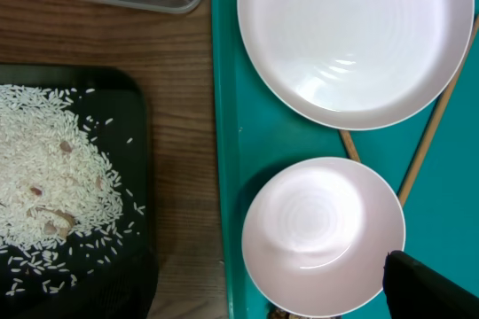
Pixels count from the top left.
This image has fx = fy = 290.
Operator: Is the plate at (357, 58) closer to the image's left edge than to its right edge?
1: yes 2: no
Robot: 2: no
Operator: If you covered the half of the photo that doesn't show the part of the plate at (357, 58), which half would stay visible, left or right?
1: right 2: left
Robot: 1: right
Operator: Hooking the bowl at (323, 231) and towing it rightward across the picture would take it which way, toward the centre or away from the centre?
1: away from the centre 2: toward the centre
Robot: 1: away from the centre
